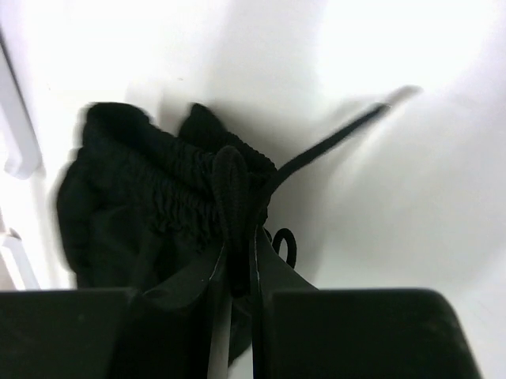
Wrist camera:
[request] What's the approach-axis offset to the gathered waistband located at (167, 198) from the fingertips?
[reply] 28 mm
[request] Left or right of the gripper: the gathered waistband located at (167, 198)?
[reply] Left
